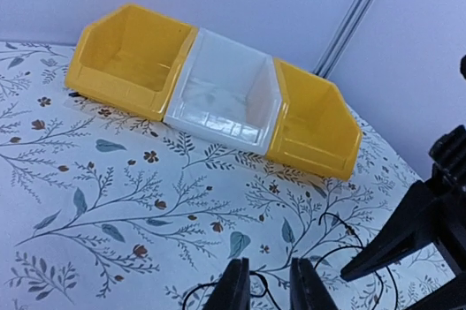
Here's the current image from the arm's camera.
1. distance left right from fingers to the milky white plastic bin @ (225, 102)? Answer in a sentence.
The left-right offset of the milky white plastic bin with respect to the end effector is 6.6cm left.
